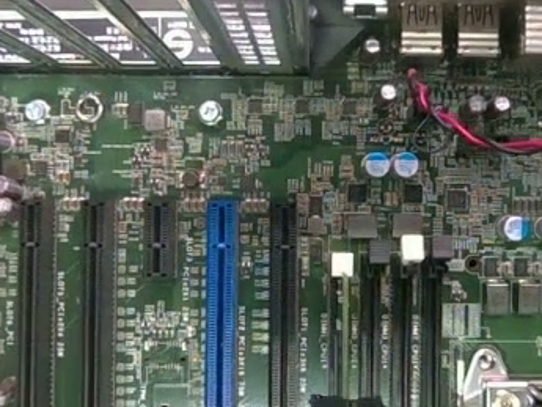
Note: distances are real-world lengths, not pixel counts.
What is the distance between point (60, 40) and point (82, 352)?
102 millimetres

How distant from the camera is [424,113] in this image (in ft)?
0.670

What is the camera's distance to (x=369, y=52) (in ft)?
0.649

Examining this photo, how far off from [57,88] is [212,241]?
75 mm

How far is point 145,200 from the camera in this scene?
204 mm

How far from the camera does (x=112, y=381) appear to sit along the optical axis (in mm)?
212

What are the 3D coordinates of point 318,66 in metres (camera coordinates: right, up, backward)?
(0.016, 0.046, -0.209)

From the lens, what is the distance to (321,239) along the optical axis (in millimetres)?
208

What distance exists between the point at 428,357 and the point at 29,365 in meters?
0.131

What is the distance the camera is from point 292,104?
0.687 ft

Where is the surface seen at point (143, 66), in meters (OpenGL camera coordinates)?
(-0.041, 0.045, -0.205)

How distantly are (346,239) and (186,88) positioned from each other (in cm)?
7.4

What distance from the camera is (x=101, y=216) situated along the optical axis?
0.669ft

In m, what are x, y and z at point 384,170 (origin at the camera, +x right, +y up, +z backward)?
(0.037, 0.011, -0.200)

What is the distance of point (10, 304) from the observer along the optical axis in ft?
0.705

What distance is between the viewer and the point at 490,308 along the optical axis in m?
0.200

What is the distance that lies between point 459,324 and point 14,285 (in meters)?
0.150

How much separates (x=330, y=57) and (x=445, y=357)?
0.355ft
